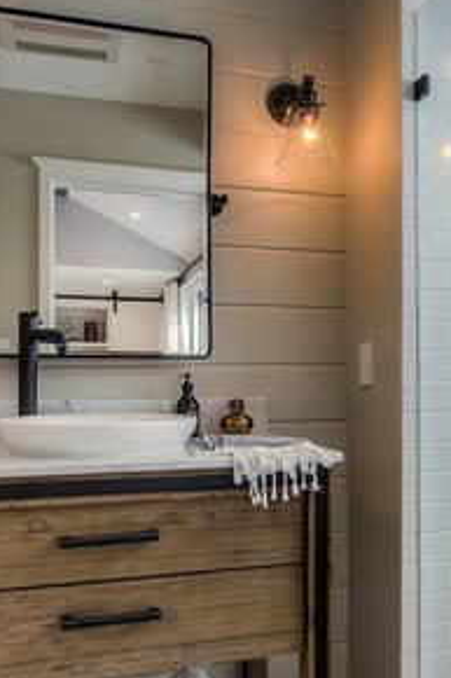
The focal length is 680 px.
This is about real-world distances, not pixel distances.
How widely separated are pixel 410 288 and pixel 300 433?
1.93ft

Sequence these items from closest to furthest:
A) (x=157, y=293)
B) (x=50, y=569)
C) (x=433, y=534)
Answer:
(x=50, y=569)
(x=433, y=534)
(x=157, y=293)

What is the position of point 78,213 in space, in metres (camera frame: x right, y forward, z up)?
(-0.39, 1.99, 0.33)

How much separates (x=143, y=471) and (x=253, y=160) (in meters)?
1.13

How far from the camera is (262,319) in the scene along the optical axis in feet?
6.93

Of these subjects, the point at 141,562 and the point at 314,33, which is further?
the point at 314,33

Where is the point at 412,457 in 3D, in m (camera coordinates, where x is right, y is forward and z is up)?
(0.50, 1.75, -0.32)

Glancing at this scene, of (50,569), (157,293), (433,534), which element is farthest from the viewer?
(157,293)

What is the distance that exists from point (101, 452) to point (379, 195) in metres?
1.08

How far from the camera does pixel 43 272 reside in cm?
196

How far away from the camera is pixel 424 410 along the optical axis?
5.80 feet

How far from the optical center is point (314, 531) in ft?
4.80

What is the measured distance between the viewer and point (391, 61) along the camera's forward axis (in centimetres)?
192

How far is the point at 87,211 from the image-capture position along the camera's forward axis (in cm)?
200

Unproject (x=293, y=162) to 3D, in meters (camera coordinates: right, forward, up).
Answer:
(0.22, 2.15, 0.53)

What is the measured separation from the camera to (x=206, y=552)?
1.42 meters

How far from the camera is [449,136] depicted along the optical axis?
5.85 feet

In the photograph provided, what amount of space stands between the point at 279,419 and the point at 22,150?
1.03m

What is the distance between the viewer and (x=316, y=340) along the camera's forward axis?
2.14m

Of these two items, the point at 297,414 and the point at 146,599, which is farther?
the point at 297,414

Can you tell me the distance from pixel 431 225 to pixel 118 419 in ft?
3.17

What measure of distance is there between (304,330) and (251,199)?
0.43m
